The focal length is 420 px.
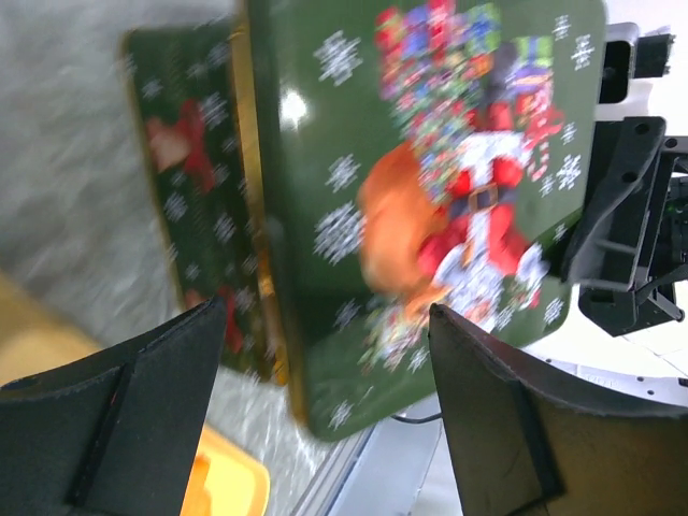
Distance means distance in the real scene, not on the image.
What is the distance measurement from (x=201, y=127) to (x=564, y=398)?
0.485 feet

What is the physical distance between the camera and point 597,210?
21.7cm

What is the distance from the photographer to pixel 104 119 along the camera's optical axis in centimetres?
16.4

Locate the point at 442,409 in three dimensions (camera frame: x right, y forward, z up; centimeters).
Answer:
(3.1, 13.0, -4.6)

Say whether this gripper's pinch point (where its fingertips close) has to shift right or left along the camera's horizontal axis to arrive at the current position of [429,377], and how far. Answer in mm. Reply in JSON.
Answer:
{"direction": "right", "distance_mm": 44}

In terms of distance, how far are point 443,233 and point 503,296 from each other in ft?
0.180

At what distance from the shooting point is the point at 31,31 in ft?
0.452

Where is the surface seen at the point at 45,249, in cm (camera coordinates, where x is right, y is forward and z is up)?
(-10.9, 15.3, 0.4)

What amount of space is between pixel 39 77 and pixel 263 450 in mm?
273

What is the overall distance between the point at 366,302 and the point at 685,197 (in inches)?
10.82

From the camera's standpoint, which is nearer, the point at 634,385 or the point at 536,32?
the point at 536,32

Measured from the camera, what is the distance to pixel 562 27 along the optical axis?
17.0 cm

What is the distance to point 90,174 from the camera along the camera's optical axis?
163mm

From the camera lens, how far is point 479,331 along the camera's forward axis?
11.3cm

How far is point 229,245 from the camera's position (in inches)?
7.08

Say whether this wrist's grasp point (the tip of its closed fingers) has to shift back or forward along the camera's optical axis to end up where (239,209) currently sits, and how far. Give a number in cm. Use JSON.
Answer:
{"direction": "forward", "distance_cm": 1.9}

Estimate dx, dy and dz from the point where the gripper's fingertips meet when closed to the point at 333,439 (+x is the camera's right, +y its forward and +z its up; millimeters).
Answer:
(2, 15, -52)

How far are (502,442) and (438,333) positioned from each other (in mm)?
58

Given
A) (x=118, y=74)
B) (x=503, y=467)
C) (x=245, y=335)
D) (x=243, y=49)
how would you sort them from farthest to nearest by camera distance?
(x=245, y=335) > (x=118, y=74) > (x=243, y=49) > (x=503, y=467)

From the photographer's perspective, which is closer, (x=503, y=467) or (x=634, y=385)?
(x=503, y=467)

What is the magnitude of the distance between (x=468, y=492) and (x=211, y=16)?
8.81 inches

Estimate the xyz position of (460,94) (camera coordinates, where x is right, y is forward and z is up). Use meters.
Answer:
(0.042, 0.150, 0.060)

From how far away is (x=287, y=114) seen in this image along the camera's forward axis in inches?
4.68

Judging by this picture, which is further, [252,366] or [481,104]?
[252,366]

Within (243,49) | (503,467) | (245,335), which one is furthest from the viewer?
(245,335)

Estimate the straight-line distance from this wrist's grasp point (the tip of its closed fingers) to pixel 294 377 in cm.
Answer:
2.7

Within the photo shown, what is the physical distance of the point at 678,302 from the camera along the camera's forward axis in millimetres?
359
